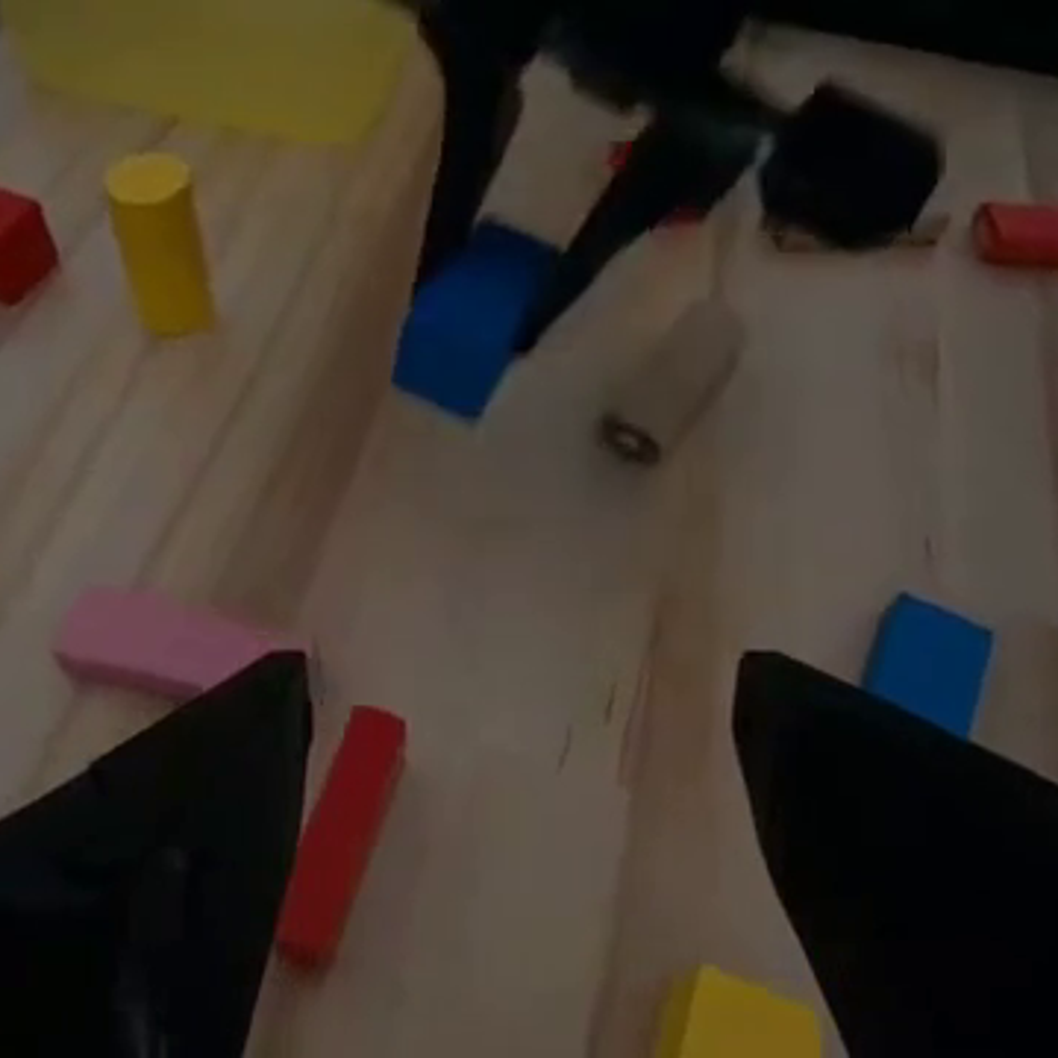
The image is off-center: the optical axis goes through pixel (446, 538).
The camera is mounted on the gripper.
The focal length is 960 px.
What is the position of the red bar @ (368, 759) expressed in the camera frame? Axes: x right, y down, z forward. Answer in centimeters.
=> (-2.0, 5.7, 24.5)
